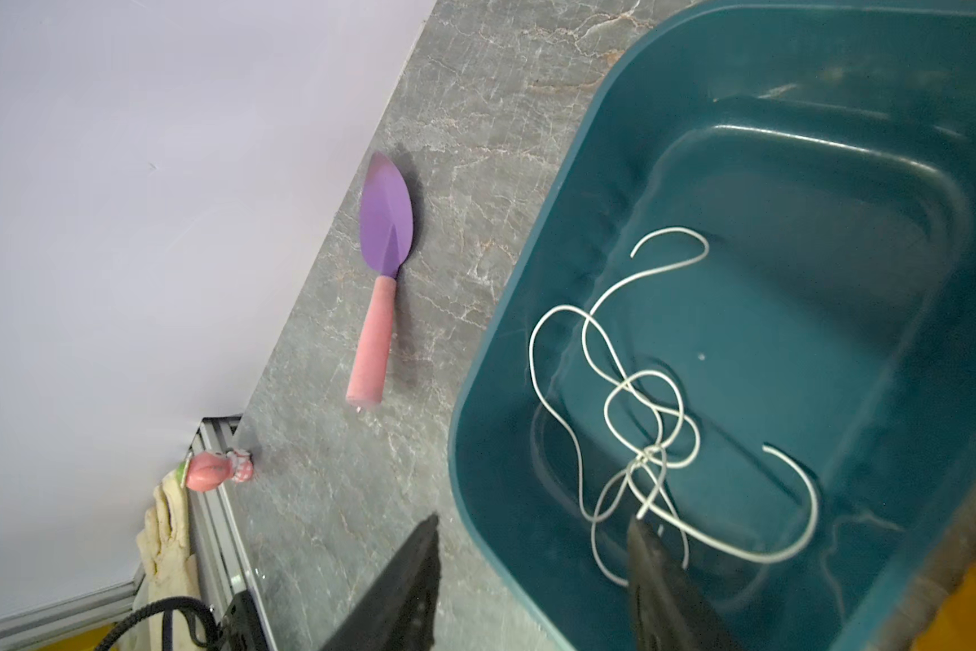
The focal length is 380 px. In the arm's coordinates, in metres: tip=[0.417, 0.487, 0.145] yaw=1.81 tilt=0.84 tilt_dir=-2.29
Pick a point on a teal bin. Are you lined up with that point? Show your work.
Teal bin: pixel (855, 141)
Where the gripper would land, going straight down: (658, 467)
Offset right in the image ≈ 0.096 m
Offset up in the image ≈ 0.137 m
Image right, in the arm's axes = (cos(yaw), sin(yaw)) = (cos(1.81), sin(1.81)) = (-0.237, 0.972)
Image up, in the arm's axes = (-sin(yaw), cos(yaw)) = (-0.972, -0.237)
Move = offset right × image right + offset up × image up = 0.096 × (-0.237, 0.972) + 0.137 × (-0.972, -0.237) = (-0.156, 0.061) m
New position = tip + move = (0.417, 0.487) + (-0.156, 0.061) = (0.261, 0.548) m
Distance to move = √((-0.156)² + 0.061²) = 0.168 m
Lined up (within 0.02 m)? 0.168 ≥ 0.02, so no
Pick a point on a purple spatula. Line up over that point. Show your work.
Purple spatula: pixel (385, 218)
Where the gripper would land, going straight down: (658, 467)
Offset right in the image ≈ -0.229 m
Offset up in the image ≈ 0.184 m
Image right, in the arm's axes = (cos(yaw), sin(yaw)) = (cos(1.81), sin(1.81)) = (-0.237, 0.972)
Image up, in the arm's axes = (-sin(yaw), cos(yaw)) = (-0.972, -0.237)
Move = offset right × image right + offset up × image up = -0.229 × (-0.237, 0.972) + 0.184 × (-0.972, -0.237) = (-0.125, -0.266) m
New position = tip + move = (0.417, 0.487) + (-0.125, -0.266) = (0.292, 0.221) m
Distance to move = √((-0.125)² + (-0.266)²) = 0.294 m
Lined up already (within 0.02 m)? 0.294 ≥ 0.02, so no
